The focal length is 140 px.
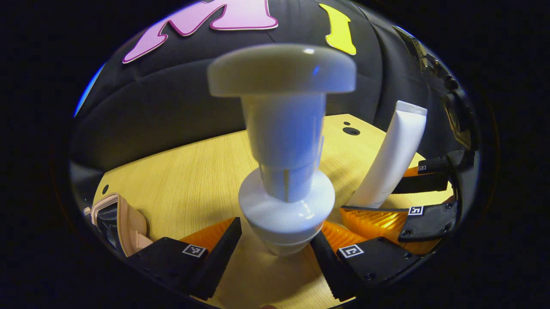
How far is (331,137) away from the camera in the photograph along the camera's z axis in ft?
1.151

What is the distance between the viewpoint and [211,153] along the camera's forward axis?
0.997ft

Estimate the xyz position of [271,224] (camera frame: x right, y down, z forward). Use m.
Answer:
(-0.003, 0.039, 0.064)

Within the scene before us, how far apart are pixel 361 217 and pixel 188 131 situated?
42.0 centimetres

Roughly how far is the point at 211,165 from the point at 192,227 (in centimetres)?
15.2

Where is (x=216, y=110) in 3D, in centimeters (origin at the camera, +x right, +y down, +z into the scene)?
(-15.7, -13.4, 31.0)

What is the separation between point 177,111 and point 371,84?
73.2 cm

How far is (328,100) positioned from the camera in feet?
1.413

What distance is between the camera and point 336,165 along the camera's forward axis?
0.266 m

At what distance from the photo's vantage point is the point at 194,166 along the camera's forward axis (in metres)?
0.267

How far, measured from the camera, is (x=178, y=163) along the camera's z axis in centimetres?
27.4

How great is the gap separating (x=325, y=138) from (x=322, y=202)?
304mm

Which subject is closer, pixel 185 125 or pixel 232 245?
pixel 232 245

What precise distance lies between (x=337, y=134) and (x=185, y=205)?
1.349ft

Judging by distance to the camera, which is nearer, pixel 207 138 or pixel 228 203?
pixel 228 203

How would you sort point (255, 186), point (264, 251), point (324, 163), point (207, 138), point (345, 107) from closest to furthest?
point (255, 186), point (264, 251), point (324, 163), point (207, 138), point (345, 107)

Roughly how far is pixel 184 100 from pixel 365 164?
17.86 inches

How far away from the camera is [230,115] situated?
338mm

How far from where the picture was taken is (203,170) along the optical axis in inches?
10.22

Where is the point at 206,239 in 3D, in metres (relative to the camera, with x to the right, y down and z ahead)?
(-0.059, 0.077, 0.084)

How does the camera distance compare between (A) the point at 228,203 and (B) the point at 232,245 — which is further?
(A) the point at 228,203

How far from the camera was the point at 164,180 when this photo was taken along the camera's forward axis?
229 millimetres

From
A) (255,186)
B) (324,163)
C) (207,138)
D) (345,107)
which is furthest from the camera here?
(345,107)
